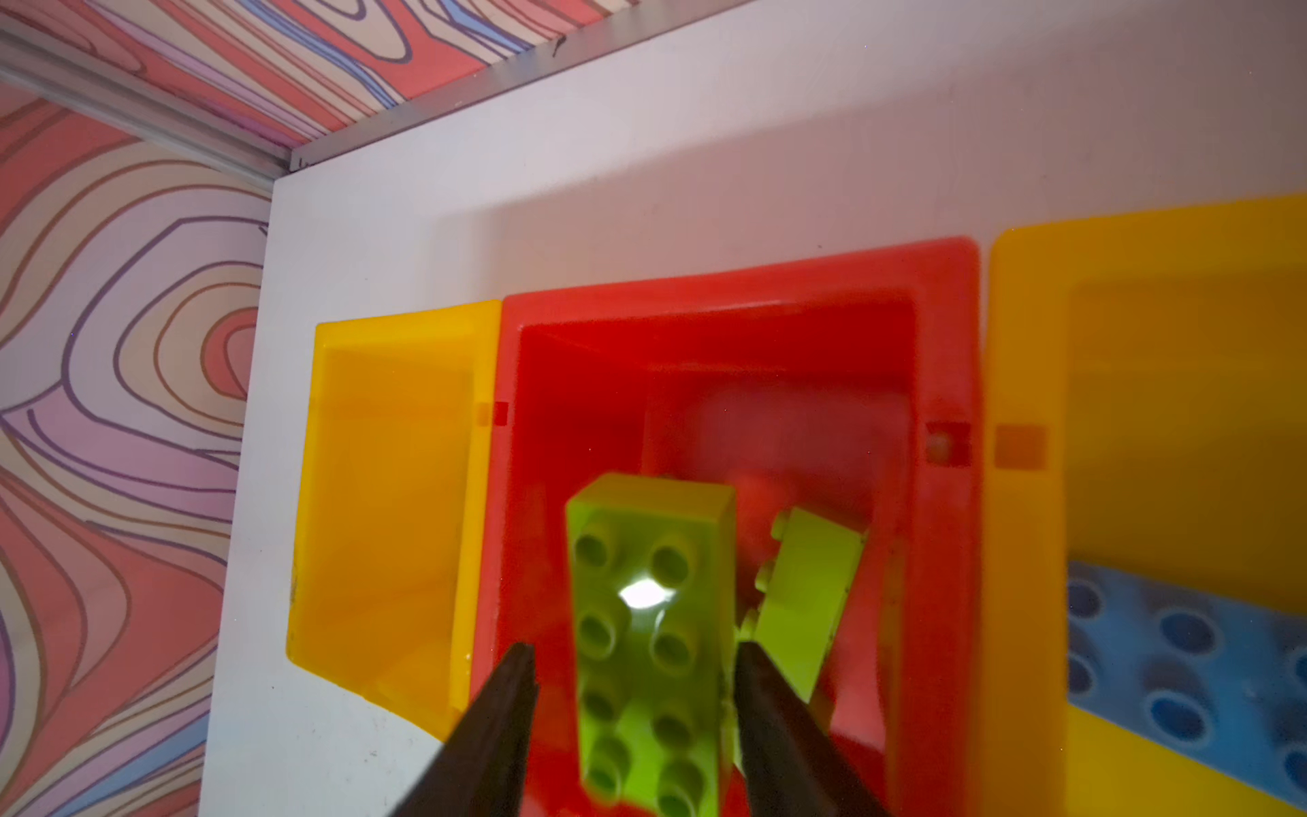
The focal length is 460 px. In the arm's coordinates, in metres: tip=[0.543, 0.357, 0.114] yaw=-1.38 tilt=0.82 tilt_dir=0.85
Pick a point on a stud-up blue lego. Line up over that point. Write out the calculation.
Stud-up blue lego: pixel (1150, 685)
Where the gripper would land: (753, 585)
Error right in the picture ~ 0.092 m
Error up in the picture ~ -0.004 m
Picture right, in the arm's axes = (cos(yaw), sin(yaw)) = (cos(-1.38), sin(-1.38)) = (0.190, -0.982)
Picture up, in the arm's axes = (-sin(yaw), cos(yaw)) = (0.982, 0.190)
Move = error right * picture right + error up * picture up = 0.092 * (0.190, -0.982) + (-0.004) * (0.982, 0.190) = (0.014, -0.091) m
New position = tip + move = (0.543, 0.357) + (0.014, -0.091) = (0.557, 0.266) m
Distance to move = sqrt(0.014**2 + (-0.091)**2) = 0.092 m
Already lined up (within 0.02 m)? 0.092 >= 0.02, so no
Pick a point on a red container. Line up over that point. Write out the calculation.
Red container: pixel (792, 381)
Where the gripper would land: (753, 585)
Error right in the picture ~ 0.017 m
Error up in the picture ~ 0.068 m
Picture right, in the arm's axes = (cos(yaw), sin(yaw)) = (cos(-1.38), sin(-1.38)) = (0.190, -0.982)
Picture up, in the arm's axes = (-sin(yaw), cos(yaw)) = (0.982, 0.190)
Move = error right * picture right + error up * picture up = 0.017 * (0.190, -0.982) + 0.068 * (0.982, 0.190) = (0.070, -0.004) m
New position = tip + move = (0.543, 0.357) + (0.070, -0.004) = (0.613, 0.353) m
Distance to move = sqrt(0.070**2 + (-0.004)**2) = 0.070 m
Already lined up (within 0.02 m)? 0.070 >= 0.02, so no
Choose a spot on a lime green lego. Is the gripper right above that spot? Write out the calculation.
Lime green lego: pixel (805, 580)
Where the gripper would land: (753, 585)
Error right in the picture ~ 0.024 m
Error up in the picture ~ 0.009 m
Picture right, in the arm's axes = (cos(yaw), sin(yaw)) = (cos(-1.38), sin(-1.38)) = (0.190, -0.982)
Picture up, in the arm's axes = (-sin(yaw), cos(yaw)) = (0.982, 0.190)
Move = error right * picture right + error up * picture up = 0.024 * (0.190, -0.982) + 0.009 * (0.982, 0.190) = (0.013, -0.022) m
New position = tip + move = (0.543, 0.357) + (0.013, -0.022) = (0.556, 0.335) m
Distance to move = sqrt(0.013**2 + (-0.022)**2) = 0.026 m
Lined up (within 0.02 m)? 0.026 >= 0.02, so no
